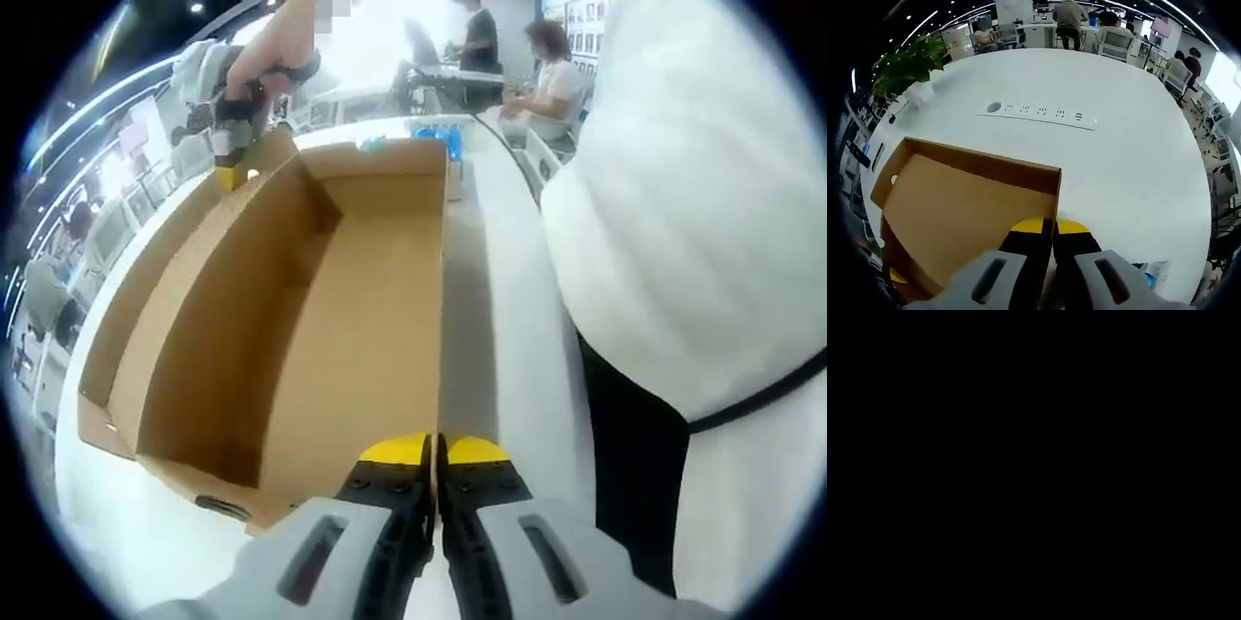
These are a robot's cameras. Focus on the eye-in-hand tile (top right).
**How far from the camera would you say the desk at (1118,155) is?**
0.238 metres

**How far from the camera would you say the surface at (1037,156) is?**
0.243 metres

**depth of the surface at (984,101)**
0.340 metres

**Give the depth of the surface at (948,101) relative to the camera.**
0.368 metres

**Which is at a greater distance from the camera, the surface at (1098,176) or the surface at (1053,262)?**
the surface at (1098,176)

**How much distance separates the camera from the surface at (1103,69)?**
0.440 metres

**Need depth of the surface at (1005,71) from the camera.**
0.432 metres

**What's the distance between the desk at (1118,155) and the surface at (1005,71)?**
0.474 metres

